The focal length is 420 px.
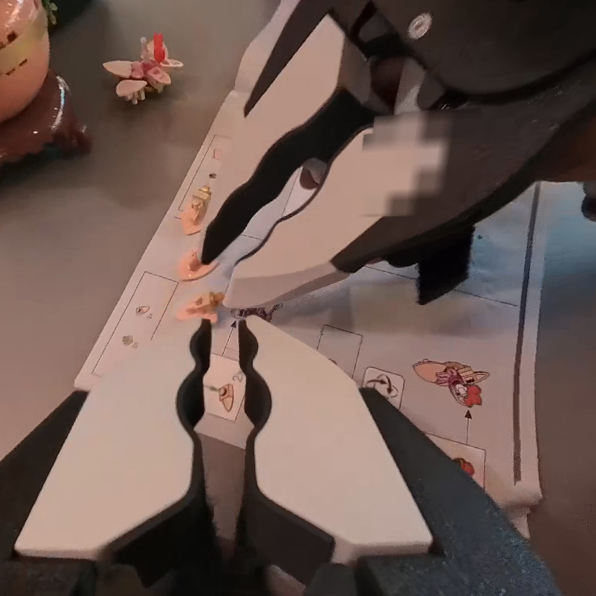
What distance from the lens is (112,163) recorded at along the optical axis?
0.740 feet

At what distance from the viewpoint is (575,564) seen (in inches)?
5.98

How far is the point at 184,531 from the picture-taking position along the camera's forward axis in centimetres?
6.4

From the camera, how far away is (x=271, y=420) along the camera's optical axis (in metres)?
0.085

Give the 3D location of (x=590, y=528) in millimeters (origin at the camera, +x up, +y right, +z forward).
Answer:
(-83, 99, 159)

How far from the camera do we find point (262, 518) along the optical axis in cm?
6.6

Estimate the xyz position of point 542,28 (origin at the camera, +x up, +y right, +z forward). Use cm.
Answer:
(5.8, 5.1, 11.4)

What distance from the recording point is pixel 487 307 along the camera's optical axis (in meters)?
0.206

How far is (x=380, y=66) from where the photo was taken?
0.525 feet

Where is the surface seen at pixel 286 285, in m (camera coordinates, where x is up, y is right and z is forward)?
(0.003, -0.007, 0.152)

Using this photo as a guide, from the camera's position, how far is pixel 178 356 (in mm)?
103

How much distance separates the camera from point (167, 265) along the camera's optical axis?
0.642 feet
